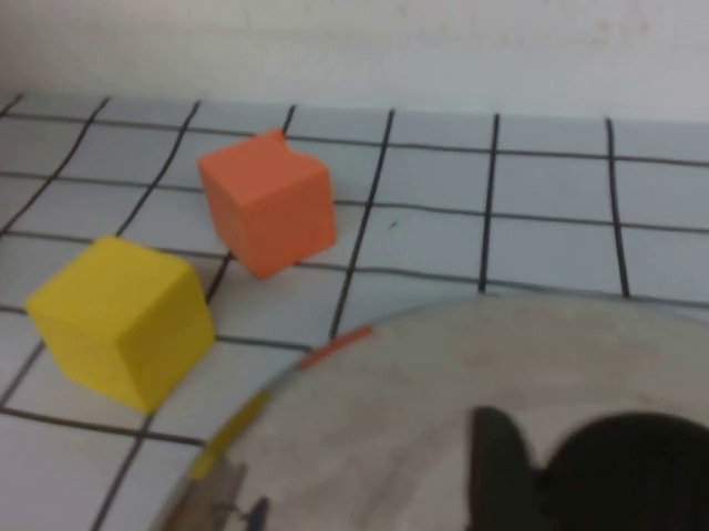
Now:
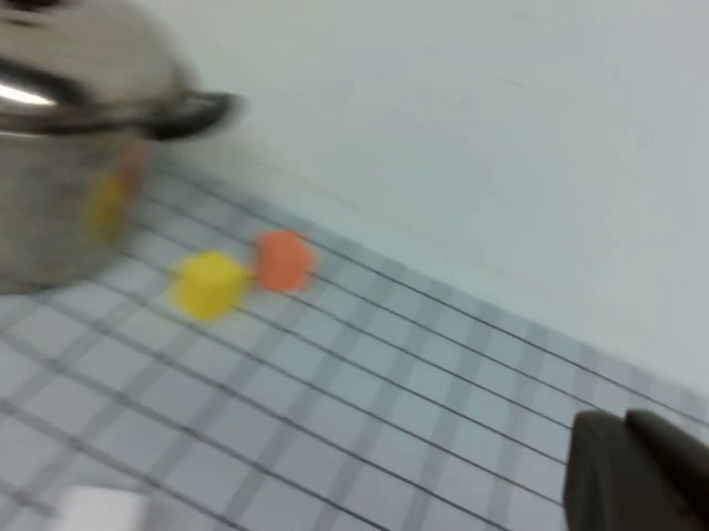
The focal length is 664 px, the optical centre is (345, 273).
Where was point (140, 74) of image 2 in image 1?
out of view
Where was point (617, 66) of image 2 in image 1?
out of view
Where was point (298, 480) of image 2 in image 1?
out of view
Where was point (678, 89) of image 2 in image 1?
out of view
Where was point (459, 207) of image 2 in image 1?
out of view
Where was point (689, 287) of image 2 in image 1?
out of view
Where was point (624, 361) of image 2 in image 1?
out of view
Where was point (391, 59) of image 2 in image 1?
out of view
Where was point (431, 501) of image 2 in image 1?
out of view
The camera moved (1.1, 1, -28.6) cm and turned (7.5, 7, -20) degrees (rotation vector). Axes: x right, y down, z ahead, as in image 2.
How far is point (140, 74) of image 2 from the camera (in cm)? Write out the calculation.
Match in image 1: out of view, so can't triangulate
Depth ~ 41.3 cm
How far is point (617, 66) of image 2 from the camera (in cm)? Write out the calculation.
Match in image 1: out of view, so can't triangulate
Depth ~ 47.0 cm
